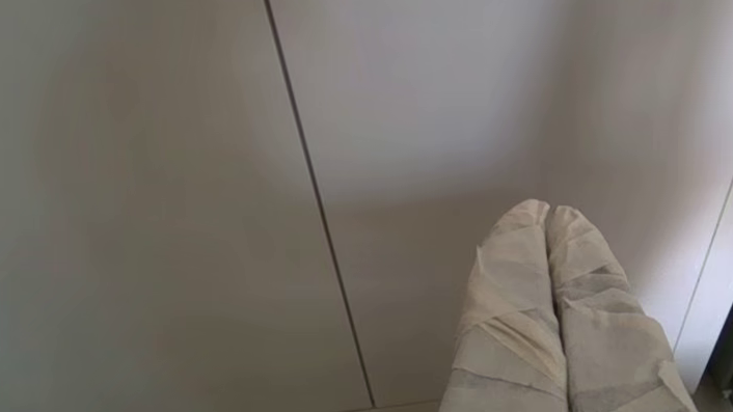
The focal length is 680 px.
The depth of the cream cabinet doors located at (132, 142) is 66.1 cm.
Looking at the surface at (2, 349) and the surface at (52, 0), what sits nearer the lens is the surface at (52, 0).
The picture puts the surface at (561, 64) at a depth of 62.1 cm.
